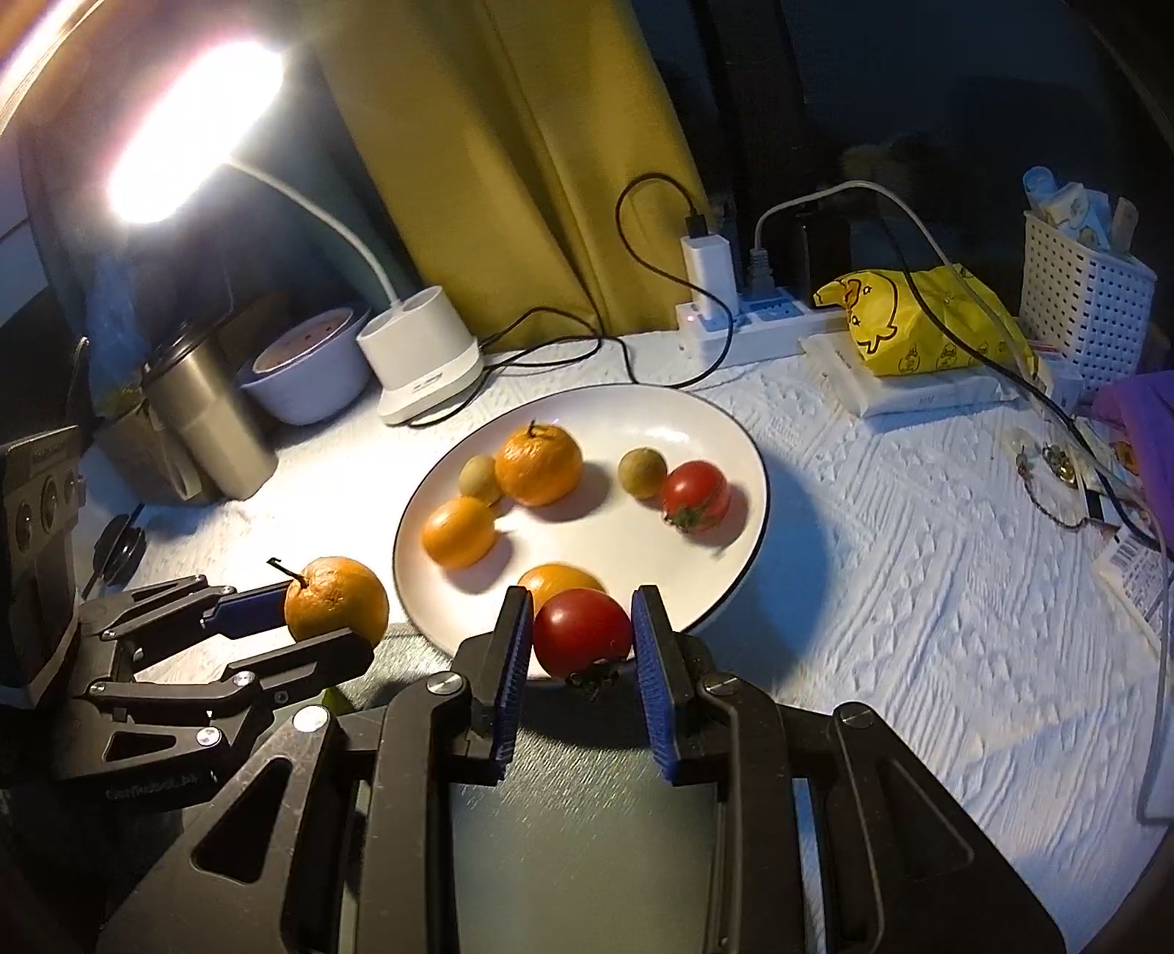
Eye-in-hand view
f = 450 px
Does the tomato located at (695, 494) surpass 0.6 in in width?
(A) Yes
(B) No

A

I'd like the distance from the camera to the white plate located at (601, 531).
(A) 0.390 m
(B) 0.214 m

B

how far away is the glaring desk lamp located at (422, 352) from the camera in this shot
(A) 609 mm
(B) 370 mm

B

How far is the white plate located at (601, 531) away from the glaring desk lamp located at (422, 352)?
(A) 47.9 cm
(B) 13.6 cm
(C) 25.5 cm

C

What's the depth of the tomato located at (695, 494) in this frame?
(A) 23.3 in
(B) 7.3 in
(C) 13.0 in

B

